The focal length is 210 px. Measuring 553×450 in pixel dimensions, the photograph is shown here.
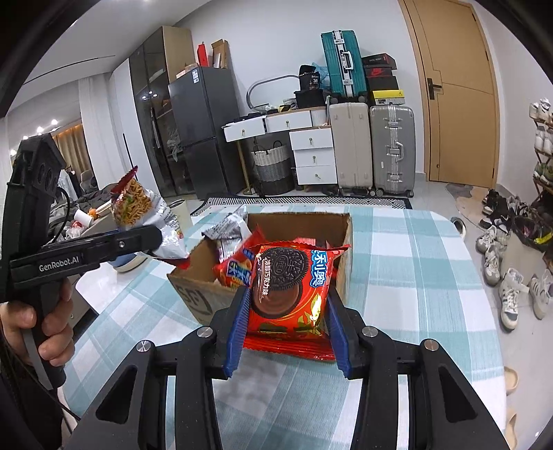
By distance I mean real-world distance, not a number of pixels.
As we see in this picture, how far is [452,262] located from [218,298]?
39.7 centimetres

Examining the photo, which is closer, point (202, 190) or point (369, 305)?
point (369, 305)

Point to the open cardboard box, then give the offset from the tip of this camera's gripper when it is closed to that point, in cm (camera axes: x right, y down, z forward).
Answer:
(197, 291), offset (-10.4, 2.2, 9.6)

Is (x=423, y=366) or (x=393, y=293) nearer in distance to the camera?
(x=423, y=366)

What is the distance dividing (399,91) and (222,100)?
1808 mm

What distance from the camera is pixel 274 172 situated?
2.033 m

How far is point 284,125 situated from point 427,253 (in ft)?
5.671

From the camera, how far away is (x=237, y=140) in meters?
2.070

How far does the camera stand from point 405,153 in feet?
4.658

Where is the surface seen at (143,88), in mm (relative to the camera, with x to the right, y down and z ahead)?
(-2147, -2271, 2018)

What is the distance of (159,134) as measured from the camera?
2442mm

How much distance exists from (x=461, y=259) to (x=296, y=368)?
1.180 ft

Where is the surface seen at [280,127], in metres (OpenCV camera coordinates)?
(-0.057, -1.009, 1.719)

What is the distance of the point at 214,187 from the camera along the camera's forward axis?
2.354m

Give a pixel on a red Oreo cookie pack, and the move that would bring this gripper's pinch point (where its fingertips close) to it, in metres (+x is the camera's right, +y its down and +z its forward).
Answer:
[290, 287], offset (0.001, -0.010, -0.011)

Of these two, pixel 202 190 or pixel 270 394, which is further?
pixel 202 190

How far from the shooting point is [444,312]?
0.768ft

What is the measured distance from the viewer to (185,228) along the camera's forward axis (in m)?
0.755

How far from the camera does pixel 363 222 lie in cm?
48.4
